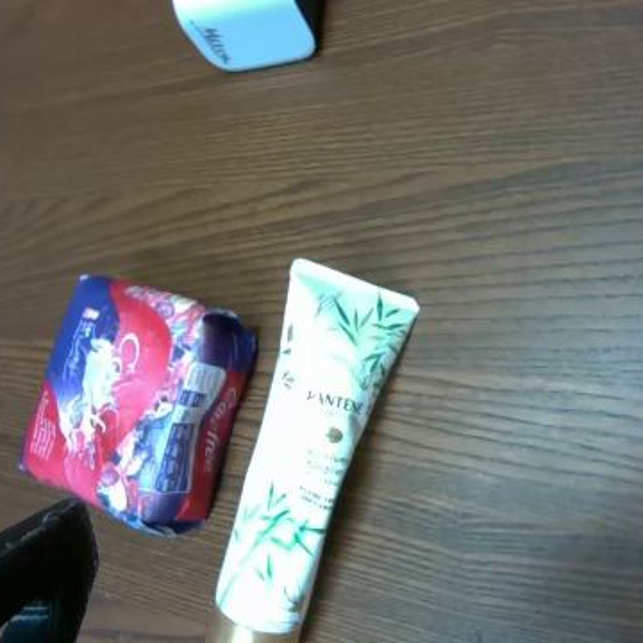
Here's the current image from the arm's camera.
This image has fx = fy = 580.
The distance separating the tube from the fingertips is 21.2 cm.
